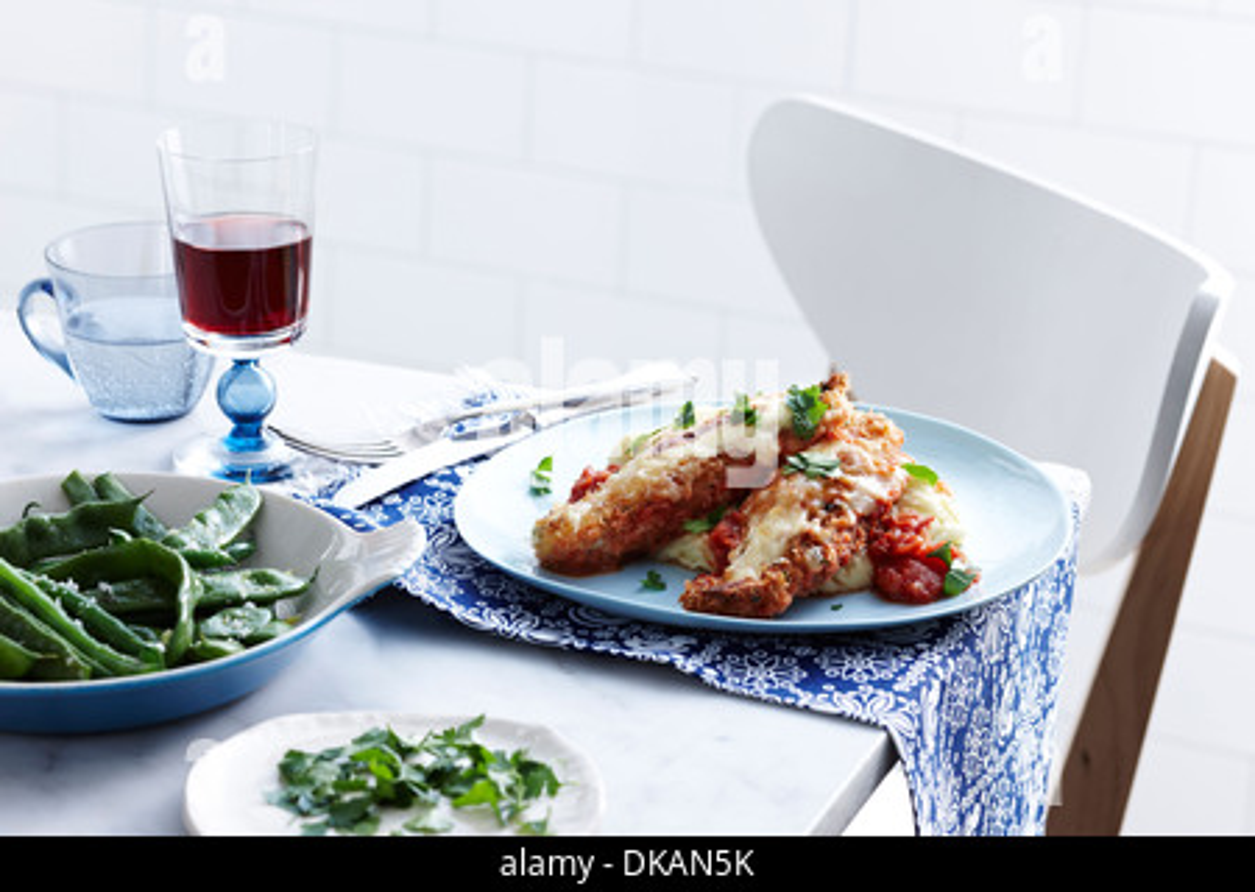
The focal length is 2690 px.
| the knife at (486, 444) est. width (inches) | 0.8 |
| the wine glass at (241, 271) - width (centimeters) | 6.0 |
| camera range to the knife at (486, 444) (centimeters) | 129.3 |
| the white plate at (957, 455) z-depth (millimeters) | 1271 |
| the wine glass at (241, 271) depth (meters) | 1.226 |
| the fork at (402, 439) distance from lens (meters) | 1.295 |
